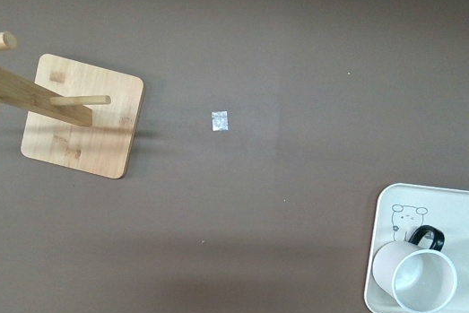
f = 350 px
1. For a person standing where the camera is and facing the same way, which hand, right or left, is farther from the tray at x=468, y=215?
Left.
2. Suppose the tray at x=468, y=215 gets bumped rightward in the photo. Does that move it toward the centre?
No.
